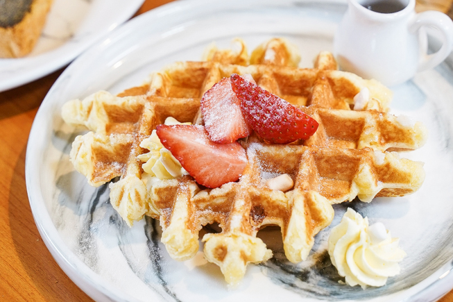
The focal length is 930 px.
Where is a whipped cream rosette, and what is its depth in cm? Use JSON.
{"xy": [363, 251], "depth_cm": 34.7}
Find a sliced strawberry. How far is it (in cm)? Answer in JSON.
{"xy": [203, 154], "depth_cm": 36.0}
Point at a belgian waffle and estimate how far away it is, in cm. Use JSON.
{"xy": [248, 199], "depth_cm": 35.8}
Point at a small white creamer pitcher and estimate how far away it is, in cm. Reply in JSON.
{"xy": [388, 31], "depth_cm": 39.6}
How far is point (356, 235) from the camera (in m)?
0.349
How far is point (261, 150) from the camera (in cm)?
37.5
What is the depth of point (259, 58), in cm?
42.2
